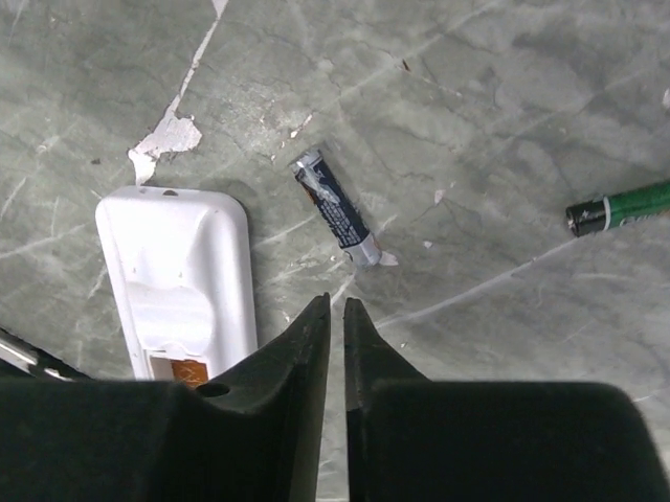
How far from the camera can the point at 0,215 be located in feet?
0.576

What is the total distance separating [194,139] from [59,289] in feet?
0.306

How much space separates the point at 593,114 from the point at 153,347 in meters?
0.161

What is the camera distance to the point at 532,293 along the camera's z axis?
15.4 cm

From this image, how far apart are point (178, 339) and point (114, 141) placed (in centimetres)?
7.0

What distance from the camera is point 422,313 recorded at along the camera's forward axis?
165 millimetres

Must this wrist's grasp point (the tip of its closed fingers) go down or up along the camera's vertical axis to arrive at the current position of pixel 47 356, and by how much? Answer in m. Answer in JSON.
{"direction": "down", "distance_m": 0.030}

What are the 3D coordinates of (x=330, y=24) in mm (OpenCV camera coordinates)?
(-1, -63, 126)

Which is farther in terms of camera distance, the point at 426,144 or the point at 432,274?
the point at 432,274

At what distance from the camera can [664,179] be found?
0.129 metres

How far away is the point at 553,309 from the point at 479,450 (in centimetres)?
14.3

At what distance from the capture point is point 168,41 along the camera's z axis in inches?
5.31

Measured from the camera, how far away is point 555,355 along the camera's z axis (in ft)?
0.540

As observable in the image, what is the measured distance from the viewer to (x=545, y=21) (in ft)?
0.382

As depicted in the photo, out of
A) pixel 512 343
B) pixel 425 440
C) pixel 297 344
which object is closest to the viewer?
pixel 425 440

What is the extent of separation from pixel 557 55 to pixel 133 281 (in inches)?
5.75

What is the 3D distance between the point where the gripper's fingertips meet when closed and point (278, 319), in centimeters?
3.7

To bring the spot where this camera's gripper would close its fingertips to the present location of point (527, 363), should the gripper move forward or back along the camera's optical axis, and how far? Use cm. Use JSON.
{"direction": "forward", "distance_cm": 1.9}

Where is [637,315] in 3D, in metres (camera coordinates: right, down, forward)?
(0.104, 0.022, 0.152)

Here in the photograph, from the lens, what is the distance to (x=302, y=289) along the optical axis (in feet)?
0.554

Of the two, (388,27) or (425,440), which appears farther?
(388,27)

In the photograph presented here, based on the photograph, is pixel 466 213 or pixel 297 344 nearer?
pixel 297 344

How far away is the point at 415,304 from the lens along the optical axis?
16.4 cm

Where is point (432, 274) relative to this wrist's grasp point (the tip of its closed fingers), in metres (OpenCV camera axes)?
(0.034, -0.010, 0.008)

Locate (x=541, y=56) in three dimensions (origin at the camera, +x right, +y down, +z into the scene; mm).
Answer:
(56, -53, 120)

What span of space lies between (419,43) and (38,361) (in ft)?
0.693

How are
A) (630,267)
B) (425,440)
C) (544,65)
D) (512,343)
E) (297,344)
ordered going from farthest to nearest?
(512,343) → (630,267) → (544,65) → (297,344) → (425,440)
